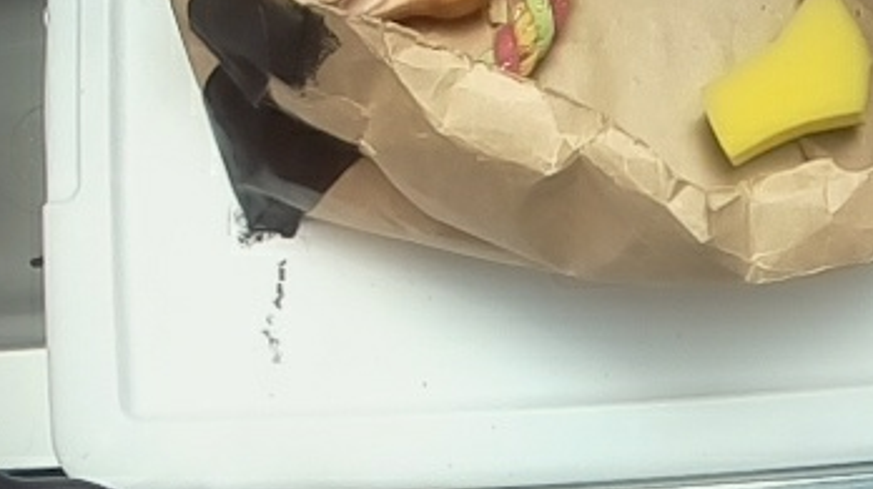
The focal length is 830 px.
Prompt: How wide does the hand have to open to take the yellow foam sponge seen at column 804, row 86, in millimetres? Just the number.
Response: 33

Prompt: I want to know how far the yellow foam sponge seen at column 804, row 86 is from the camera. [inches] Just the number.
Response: 10

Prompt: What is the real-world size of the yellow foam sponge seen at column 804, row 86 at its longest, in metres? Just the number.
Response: 0.06

